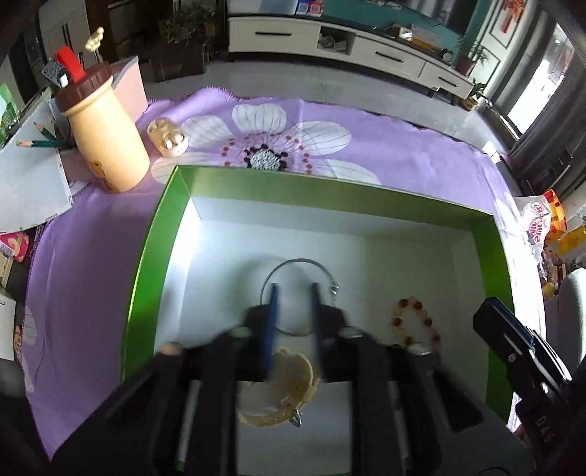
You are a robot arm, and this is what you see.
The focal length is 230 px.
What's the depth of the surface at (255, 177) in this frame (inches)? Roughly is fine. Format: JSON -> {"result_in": 5}
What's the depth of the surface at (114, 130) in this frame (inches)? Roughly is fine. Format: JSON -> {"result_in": 6}
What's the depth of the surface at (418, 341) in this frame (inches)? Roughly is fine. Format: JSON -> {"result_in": 6}
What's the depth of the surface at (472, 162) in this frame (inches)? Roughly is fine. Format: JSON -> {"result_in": 12}
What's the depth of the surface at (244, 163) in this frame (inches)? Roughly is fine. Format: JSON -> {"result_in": 9}
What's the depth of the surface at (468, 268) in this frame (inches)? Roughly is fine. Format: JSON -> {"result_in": 7}
